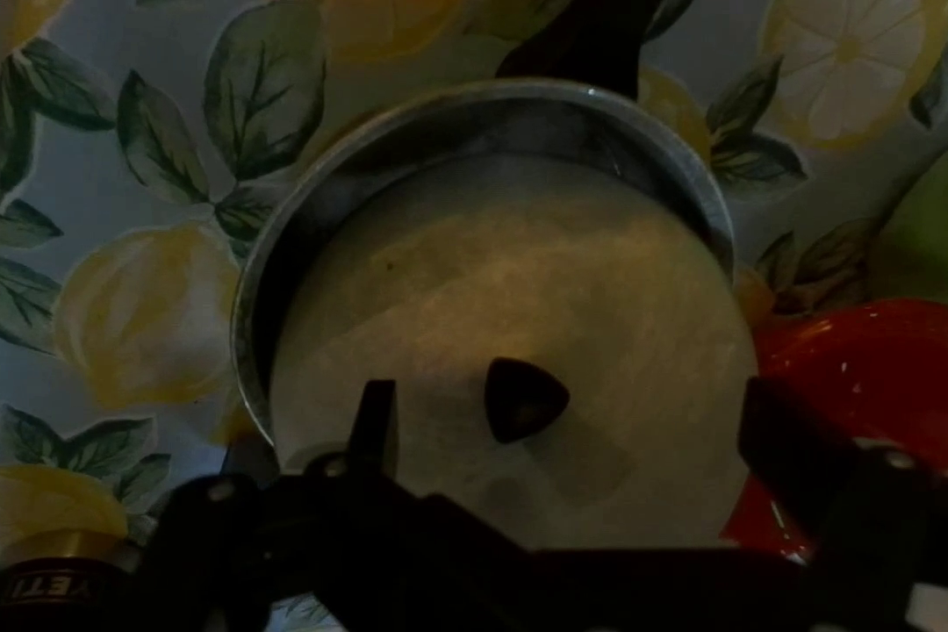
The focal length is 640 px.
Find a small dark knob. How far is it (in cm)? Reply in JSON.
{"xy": [524, 391], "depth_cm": 16.2}
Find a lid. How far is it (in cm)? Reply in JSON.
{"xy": [508, 257], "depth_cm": 19.9}
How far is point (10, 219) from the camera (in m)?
0.22
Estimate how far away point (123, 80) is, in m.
0.20
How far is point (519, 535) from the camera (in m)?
0.19
